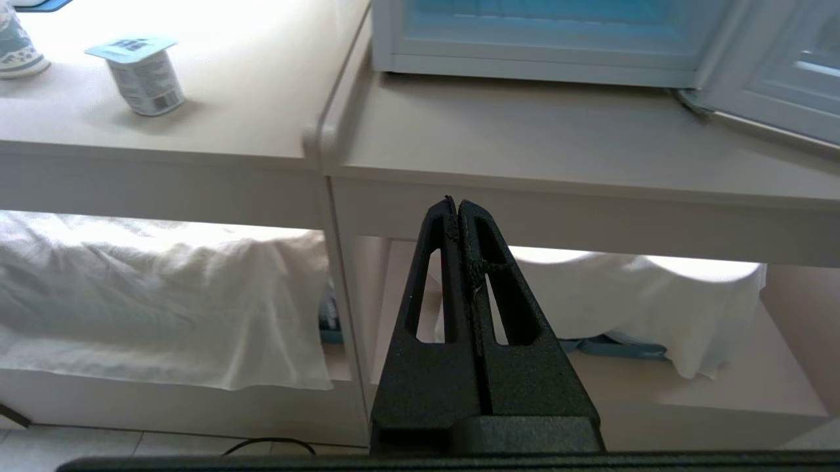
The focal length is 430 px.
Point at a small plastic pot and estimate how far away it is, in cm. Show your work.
Pixel: (145, 78)
Edge pixels: (129, 37), (140, 114)
Size in pixels = √((140 − 129)² + (114 − 37)²) = 78 px
Real size ≈ 7.0 cm
Distance = focal length × real size ÷ size in pixels = 430 × 7.0 ÷ 78 = 38.6 cm
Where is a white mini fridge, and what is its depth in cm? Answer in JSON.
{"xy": [538, 59], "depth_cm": 46.5}
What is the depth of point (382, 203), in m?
0.422
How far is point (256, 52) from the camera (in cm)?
52.8
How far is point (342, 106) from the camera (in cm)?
40.1
